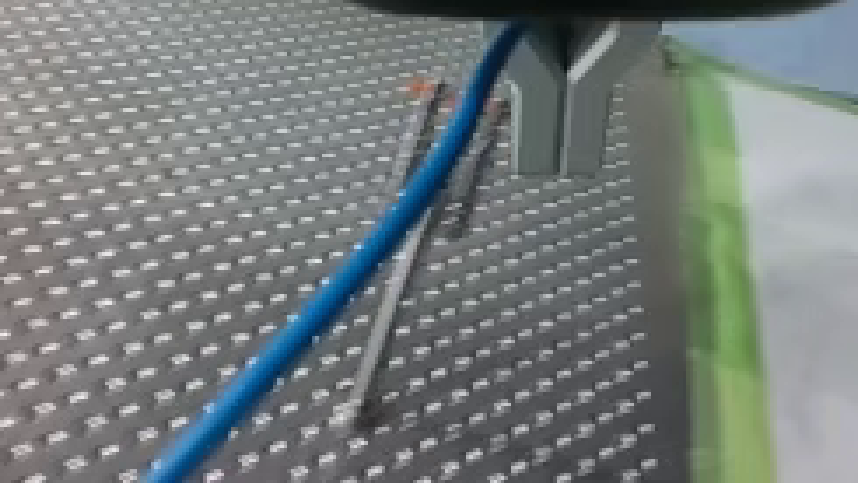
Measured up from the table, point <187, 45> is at 0.0 cm.
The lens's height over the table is 34.8 cm.
